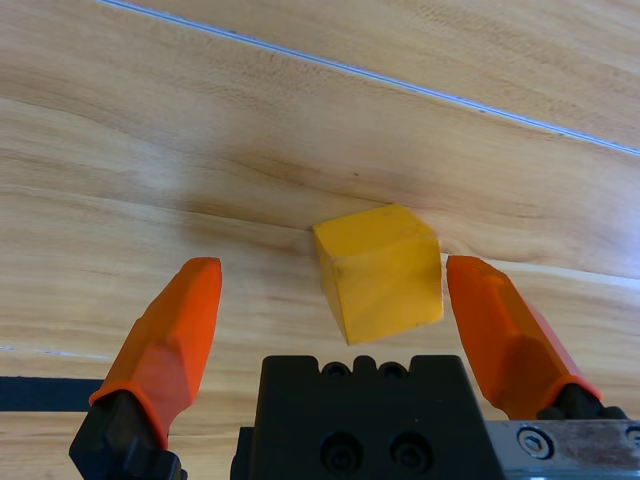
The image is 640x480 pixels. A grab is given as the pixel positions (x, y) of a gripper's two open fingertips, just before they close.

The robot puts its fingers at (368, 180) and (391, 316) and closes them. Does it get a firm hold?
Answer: Yes

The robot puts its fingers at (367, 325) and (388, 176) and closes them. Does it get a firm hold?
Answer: Yes

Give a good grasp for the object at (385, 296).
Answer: [[309, 328], [420, 173]]

